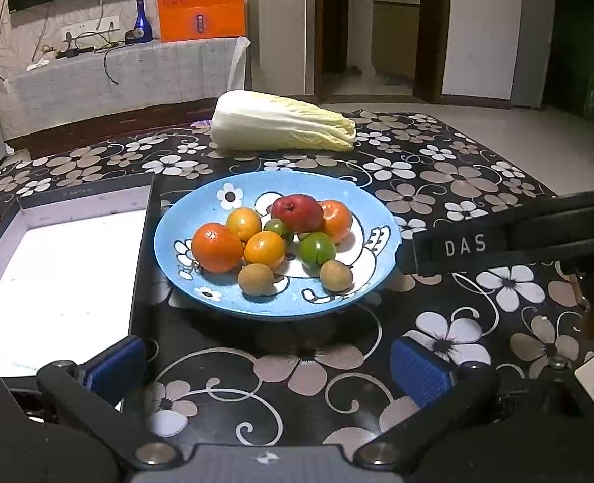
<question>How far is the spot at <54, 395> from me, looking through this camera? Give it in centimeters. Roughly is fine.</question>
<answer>7 centimeters, roughly.</answer>
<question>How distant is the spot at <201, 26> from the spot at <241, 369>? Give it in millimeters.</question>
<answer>They're about 1763 millimeters apart.</answer>
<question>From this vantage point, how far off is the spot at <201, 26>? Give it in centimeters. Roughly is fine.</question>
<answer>Close to 155 centimeters.</answer>
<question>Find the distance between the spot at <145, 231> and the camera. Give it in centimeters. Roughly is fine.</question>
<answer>About 29 centimeters from the camera.</answer>
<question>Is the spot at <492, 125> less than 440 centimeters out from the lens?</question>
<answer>yep</answer>
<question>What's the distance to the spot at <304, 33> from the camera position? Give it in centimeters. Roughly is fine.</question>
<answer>The spot at <304, 33> sits about 205 centimeters away.</answer>
